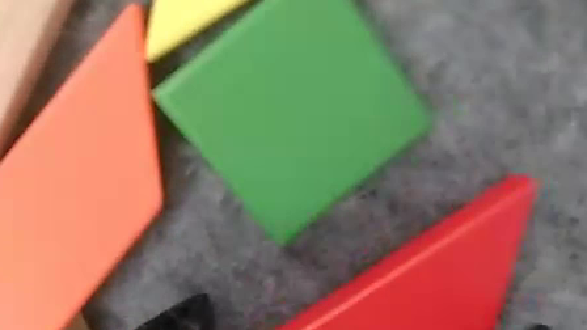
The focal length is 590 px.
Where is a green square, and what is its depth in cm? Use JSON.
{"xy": [298, 102], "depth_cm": 10.1}
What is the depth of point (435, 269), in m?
0.112
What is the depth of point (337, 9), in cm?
9.7
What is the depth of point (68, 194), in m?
0.102
